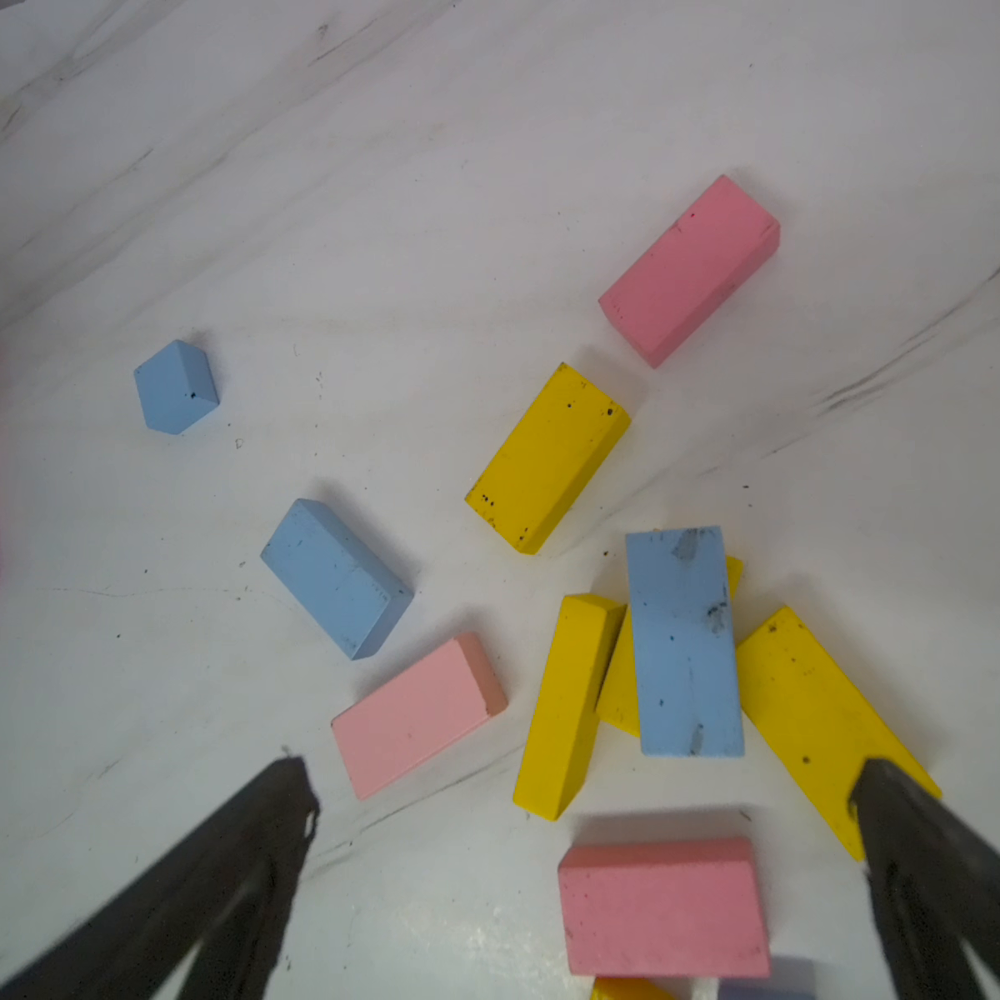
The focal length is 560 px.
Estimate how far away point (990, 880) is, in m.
0.067
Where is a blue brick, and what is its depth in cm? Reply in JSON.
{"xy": [175, 387], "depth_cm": 25.7}
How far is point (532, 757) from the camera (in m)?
0.171
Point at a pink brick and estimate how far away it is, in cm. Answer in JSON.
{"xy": [658, 904], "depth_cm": 16.9}
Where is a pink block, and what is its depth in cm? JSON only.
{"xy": [720, 241], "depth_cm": 19.5}
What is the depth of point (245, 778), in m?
0.233
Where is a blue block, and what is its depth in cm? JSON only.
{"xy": [325, 564], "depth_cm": 22.0}
